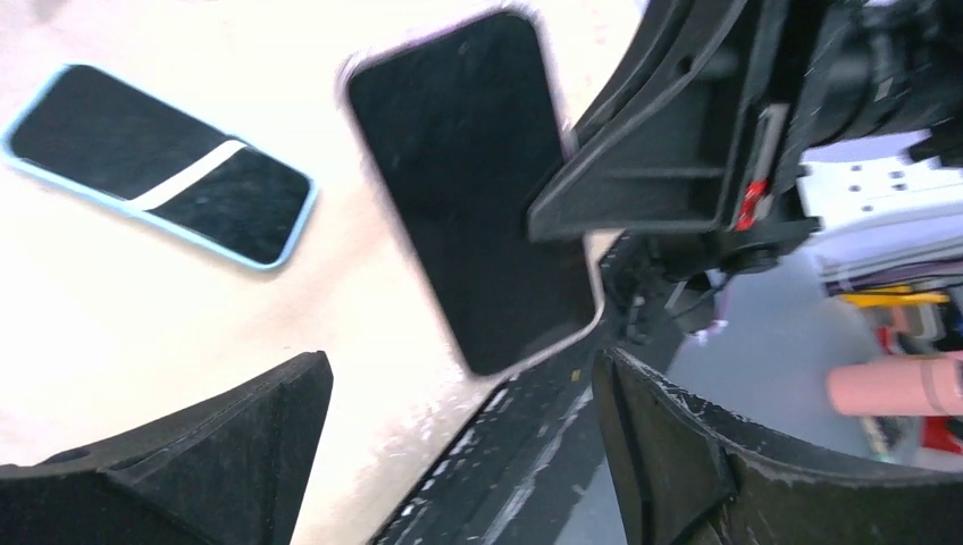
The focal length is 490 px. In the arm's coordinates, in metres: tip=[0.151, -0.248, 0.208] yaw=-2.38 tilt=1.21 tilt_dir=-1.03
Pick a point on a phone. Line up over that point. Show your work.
Phone: at (98, 139)
Spot straight below the gripper: (318, 398)
Error right in the image: about -0.140 m
Error up in the image: about 0.136 m
Image right, in the arm's axes = (cos(yaw), sin(yaw)) = (cos(-2.38), sin(-2.38)) = (-0.724, -0.690)
Image up, in the arm's axes = (-sin(yaw), cos(yaw)) = (0.690, -0.724)
Move = error right * image right + error up * image up = -0.140 * (-0.724, -0.690) + 0.136 * (0.690, -0.724) = (0.195, -0.002) m
Target = tip + move = (0.151, -0.248) + (0.195, -0.002) = (0.346, -0.250) m
Length of the move = sqrt(0.195^2 + (-0.002)^2) = 0.195 m
Lined up before moving (within 0.02 m)? 0.195 >= 0.02, so no
